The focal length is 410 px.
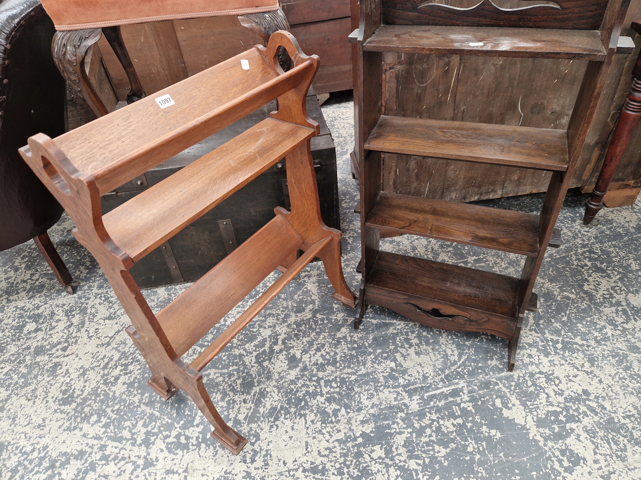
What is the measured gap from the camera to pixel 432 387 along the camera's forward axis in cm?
151

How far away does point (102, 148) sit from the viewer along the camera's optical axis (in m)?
1.01

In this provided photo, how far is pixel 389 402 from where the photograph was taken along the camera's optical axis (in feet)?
4.83

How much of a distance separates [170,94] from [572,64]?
1590mm

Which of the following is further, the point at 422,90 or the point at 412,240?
the point at 412,240

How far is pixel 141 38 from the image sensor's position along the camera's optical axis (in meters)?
2.62

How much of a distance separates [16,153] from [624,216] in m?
2.87

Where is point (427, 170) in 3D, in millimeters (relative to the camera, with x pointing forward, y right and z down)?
(2000, 527, -343)

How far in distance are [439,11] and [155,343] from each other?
1.26 meters

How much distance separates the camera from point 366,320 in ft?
5.79

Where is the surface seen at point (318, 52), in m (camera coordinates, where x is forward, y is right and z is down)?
(3.07, -0.02, -1.41)

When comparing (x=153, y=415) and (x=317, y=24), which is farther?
(x=317, y=24)

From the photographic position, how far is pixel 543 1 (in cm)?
119

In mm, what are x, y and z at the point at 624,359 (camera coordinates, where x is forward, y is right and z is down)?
(1536, 1143, 449)

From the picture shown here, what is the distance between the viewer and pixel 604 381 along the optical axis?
1.47m

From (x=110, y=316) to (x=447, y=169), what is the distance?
175 cm

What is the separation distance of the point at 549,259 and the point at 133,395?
1923 mm

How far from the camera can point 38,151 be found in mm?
790

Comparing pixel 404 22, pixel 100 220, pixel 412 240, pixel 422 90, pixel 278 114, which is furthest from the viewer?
pixel 412 240

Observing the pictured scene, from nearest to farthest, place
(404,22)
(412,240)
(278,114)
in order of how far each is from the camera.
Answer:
(404,22) < (278,114) < (412,240)

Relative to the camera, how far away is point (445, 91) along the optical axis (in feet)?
5.66

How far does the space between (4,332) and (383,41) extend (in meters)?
2.00
